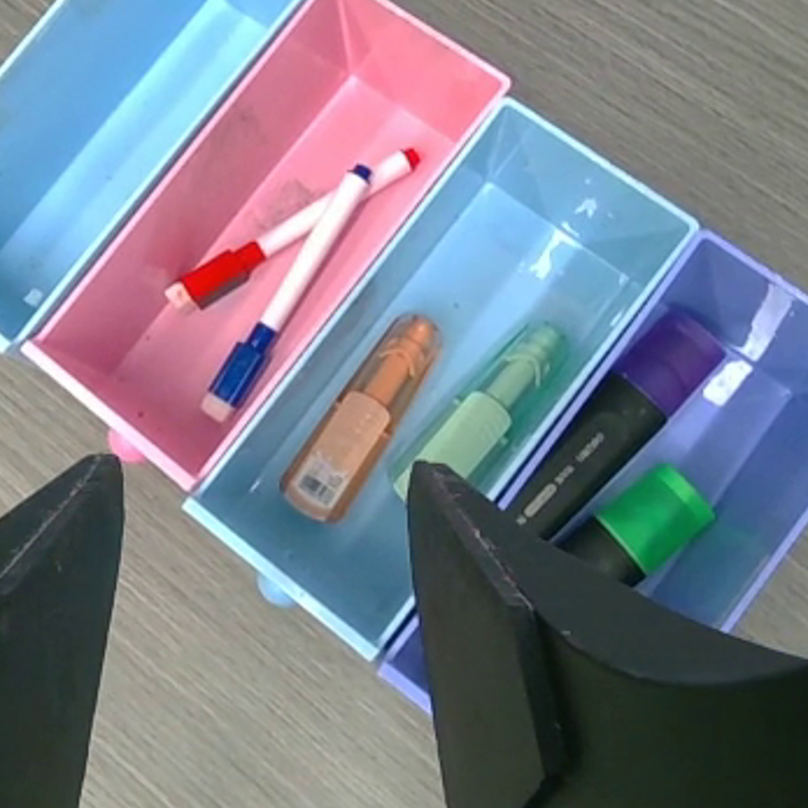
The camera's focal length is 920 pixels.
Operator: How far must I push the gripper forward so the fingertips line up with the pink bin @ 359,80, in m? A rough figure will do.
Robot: Roughly 0.25 m.
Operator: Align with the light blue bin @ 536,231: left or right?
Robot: Right.
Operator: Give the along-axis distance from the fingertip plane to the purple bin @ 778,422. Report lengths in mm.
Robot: Roughly 115 mm.
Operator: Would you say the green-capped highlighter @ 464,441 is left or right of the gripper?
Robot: Right.
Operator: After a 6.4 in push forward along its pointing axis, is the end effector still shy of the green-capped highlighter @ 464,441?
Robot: No.
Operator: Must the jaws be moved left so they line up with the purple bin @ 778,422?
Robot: No.
